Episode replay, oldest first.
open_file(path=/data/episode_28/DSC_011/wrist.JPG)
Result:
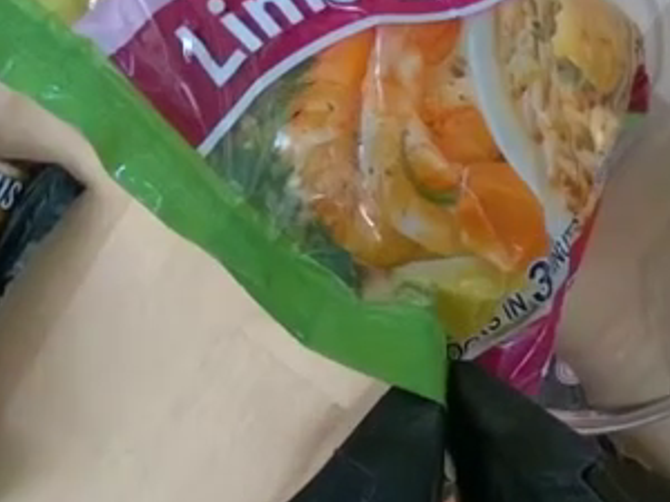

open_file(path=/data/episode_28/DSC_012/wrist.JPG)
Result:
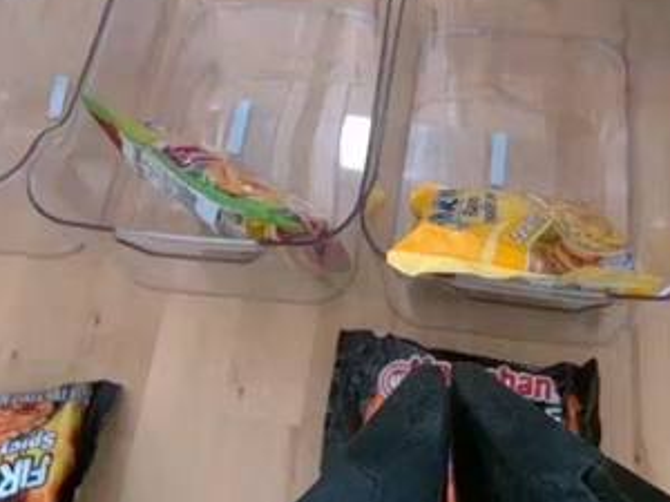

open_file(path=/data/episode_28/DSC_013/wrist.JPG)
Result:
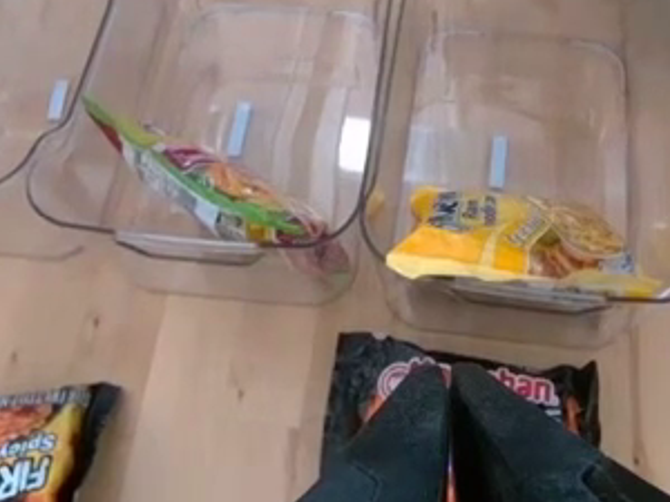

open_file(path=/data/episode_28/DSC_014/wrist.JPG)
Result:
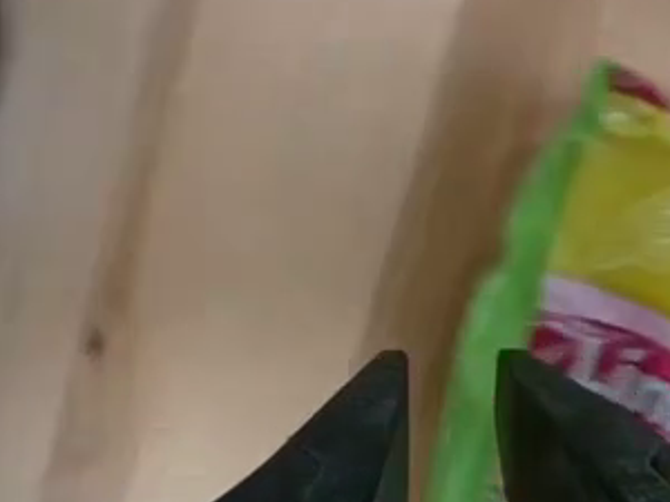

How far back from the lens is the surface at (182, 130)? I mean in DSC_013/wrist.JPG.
50.4 cm.
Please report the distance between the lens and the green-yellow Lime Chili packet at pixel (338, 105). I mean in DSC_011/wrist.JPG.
9.8 cm.
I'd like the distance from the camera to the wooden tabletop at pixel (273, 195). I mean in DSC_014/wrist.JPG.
12.3 cm.
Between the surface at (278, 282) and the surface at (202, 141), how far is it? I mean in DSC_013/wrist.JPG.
11.8 cm.
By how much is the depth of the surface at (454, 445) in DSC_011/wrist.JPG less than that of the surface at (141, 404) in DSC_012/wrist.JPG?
33.5 cm.
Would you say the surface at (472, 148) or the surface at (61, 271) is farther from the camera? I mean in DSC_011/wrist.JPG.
The surface at (61, 271).
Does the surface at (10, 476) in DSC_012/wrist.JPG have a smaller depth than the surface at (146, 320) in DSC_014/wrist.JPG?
Nope.
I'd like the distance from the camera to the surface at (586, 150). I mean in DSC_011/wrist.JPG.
12.0 cm.
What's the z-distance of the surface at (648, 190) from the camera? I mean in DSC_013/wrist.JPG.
46.0 cm.
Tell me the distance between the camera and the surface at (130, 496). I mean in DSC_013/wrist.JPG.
40.5 cm.
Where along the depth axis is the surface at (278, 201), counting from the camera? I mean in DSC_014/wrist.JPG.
12.4 cm.
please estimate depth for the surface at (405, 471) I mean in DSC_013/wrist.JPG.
6.7 cm.
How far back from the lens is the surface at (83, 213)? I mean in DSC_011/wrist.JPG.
23.2 cm.
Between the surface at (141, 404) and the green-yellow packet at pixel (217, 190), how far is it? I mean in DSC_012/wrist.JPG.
16.3 cm.
